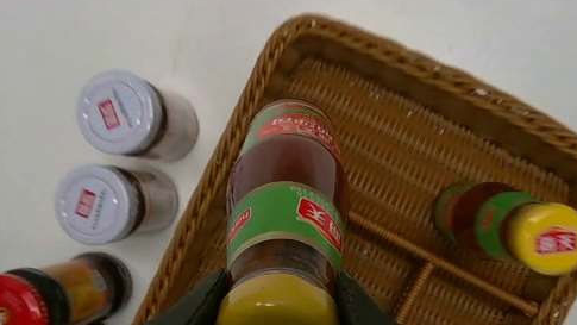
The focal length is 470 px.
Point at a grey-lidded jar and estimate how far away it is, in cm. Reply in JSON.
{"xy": [126, 118], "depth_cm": 34.0}
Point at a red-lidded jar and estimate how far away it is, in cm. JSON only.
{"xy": [20, 310], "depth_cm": 32.1}
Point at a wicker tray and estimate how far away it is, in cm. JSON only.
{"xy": [422, 125], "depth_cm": 39.8}
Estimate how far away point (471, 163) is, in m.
0.397
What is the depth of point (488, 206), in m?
0.268
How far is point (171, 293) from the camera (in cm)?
39.5
